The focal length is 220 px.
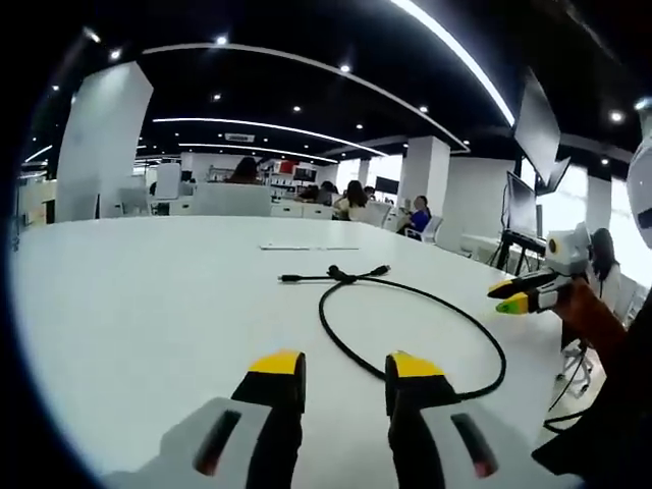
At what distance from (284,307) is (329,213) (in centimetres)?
259.2

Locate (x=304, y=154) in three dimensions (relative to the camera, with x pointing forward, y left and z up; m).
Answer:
(5.850, 1.059, 2.837)

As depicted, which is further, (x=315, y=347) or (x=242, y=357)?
(x=315, y=347)

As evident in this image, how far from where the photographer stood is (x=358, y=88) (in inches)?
109.40

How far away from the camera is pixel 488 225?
4.042m

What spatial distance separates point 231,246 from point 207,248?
0.220 ft

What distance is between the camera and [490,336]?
0.224 meters

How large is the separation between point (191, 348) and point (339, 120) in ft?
16.854

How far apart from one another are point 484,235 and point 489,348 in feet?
16.566

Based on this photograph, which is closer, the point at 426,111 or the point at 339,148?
the point at 426,111

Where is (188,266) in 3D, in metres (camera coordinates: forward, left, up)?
(0.330, 0.283, -0.030)

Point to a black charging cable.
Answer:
(341, 273)

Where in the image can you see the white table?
(153, 295)

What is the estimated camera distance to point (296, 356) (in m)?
0.097

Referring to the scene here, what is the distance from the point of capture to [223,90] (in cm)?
265.4

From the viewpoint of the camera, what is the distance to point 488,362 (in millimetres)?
180

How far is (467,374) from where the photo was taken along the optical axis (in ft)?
0.545

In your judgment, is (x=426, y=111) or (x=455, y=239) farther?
(x=455, y=239)

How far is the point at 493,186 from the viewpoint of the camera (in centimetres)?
388.4

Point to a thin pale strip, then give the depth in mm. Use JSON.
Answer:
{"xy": [306, 247], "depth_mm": 575}
